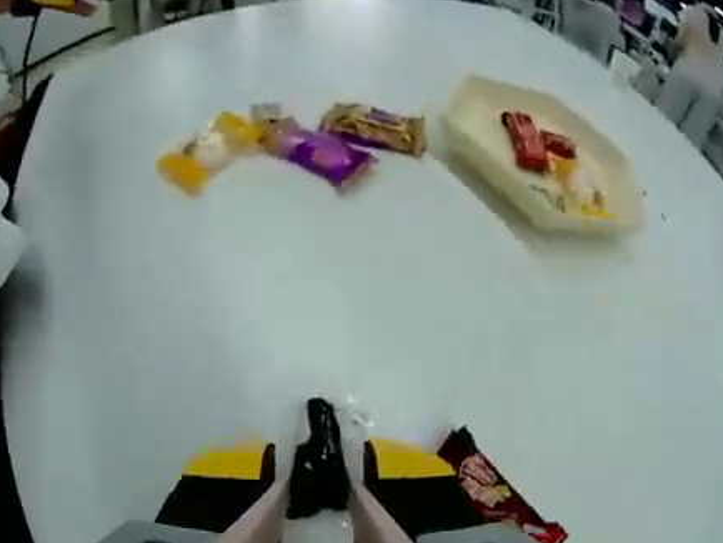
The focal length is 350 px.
At what distance from the camera does pixel (540, 242) appear?
a) 114 mm
b) 28 mm
c) 231 mm
d) 57 mm
c)
How far is pixel (239, 184) from me, looking through this camera?
a) 138 mm
b) 84 mm
c) 227 mm
d) 51 mm
c)
What's the z-distance of pixel (457, 154) from the camera?
a) 100 mm
b) 165 mm
c) 274 mm
c)
I'd like the distance from the camera to pixel (294, 340).
a) 171 mm
b) 396 mm
c) 602 mm
d) 260 mm
a)
